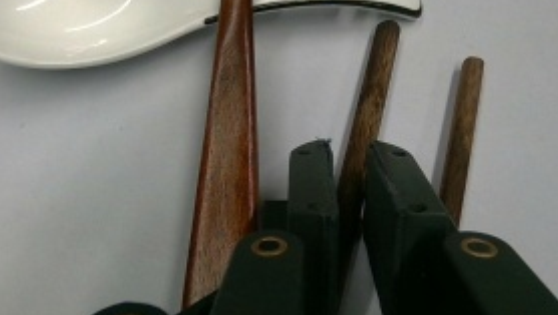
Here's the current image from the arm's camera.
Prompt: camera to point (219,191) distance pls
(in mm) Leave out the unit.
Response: 101

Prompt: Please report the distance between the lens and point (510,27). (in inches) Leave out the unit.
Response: 5.4

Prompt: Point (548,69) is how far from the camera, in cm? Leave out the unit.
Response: 12.9

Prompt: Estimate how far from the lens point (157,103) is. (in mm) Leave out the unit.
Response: 127

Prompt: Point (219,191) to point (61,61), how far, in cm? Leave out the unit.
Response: 5.7

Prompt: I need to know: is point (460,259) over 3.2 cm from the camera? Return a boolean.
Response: True

